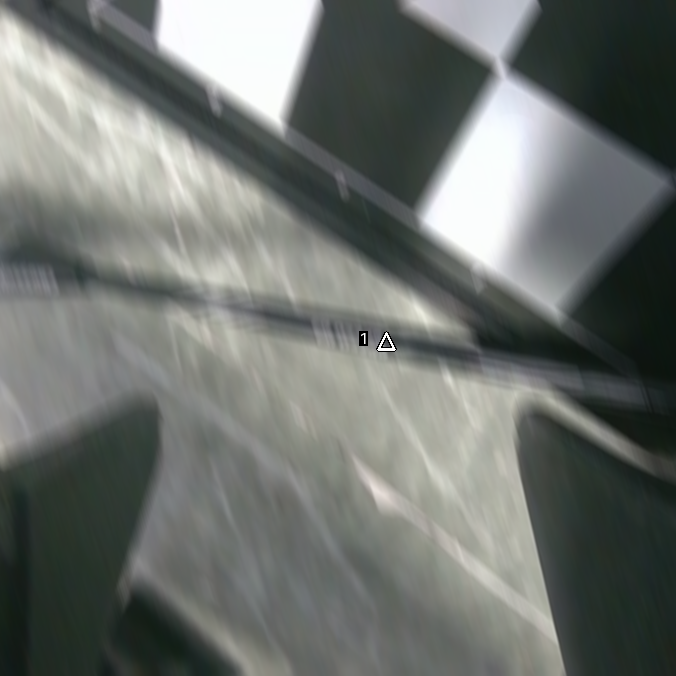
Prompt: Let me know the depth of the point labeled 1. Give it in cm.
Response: roughly 14.8 cm

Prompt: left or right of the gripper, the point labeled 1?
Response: right

